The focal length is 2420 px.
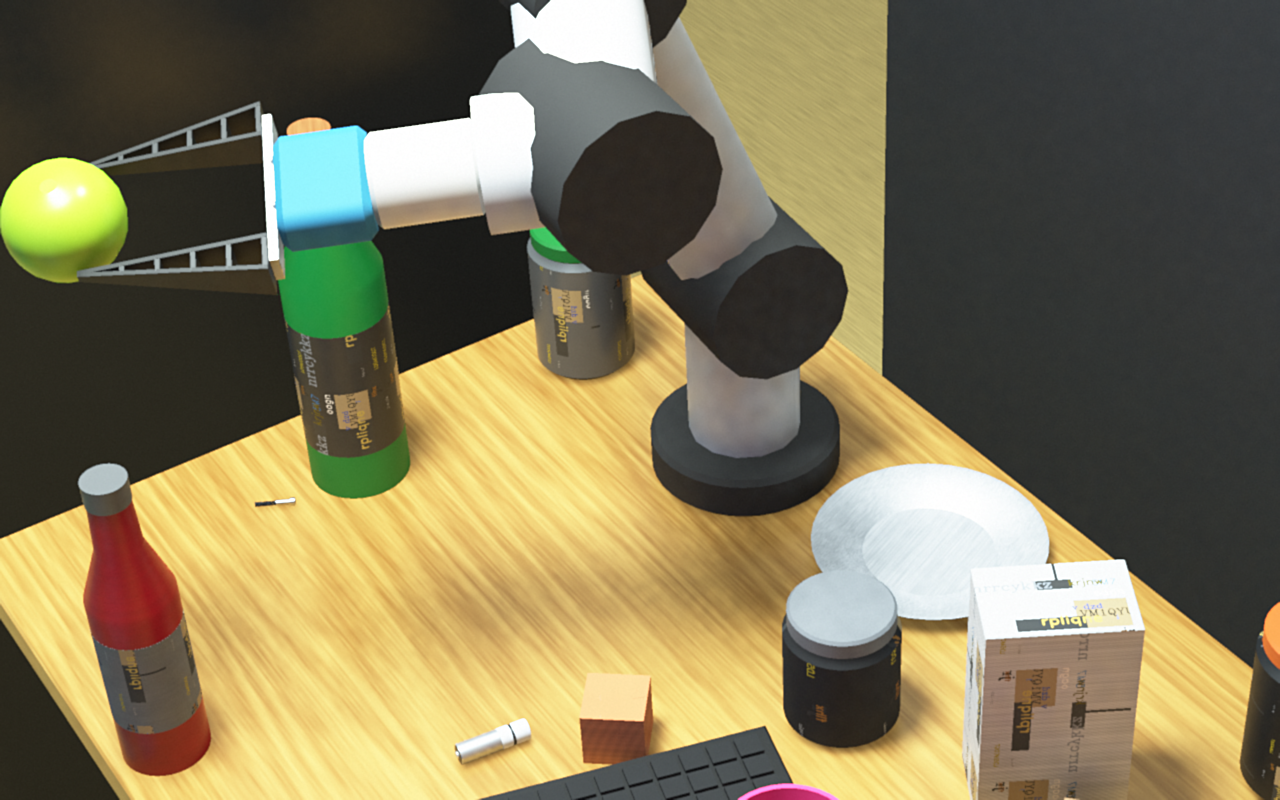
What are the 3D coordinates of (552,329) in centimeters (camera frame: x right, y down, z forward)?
(-6.9, -5.5, 189.5)

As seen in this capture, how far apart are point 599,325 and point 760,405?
19.0cm

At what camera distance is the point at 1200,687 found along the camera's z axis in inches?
63.77

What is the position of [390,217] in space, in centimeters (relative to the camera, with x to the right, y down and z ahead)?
(-14.9, -10.9, 144.0)

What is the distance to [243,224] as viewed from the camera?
6.850 feet

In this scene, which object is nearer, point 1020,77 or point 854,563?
point 854,563

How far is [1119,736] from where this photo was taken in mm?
1484

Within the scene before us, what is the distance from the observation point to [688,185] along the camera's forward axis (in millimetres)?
1427

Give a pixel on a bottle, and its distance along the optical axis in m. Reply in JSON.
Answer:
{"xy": [140, 635], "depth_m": 1.526}

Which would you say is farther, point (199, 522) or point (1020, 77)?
point (1020, 77)

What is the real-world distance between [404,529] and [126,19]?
0.482 m

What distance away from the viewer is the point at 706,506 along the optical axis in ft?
5.839

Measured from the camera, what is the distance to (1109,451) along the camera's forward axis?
6.628 feet

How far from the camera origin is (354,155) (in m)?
1.446

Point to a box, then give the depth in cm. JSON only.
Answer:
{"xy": [1051, 681], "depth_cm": 145.4}

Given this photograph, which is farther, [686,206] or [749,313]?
[749,313]

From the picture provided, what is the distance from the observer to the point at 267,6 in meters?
1.992

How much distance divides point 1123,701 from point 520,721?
1.310ft

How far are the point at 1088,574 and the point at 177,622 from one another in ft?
1.885
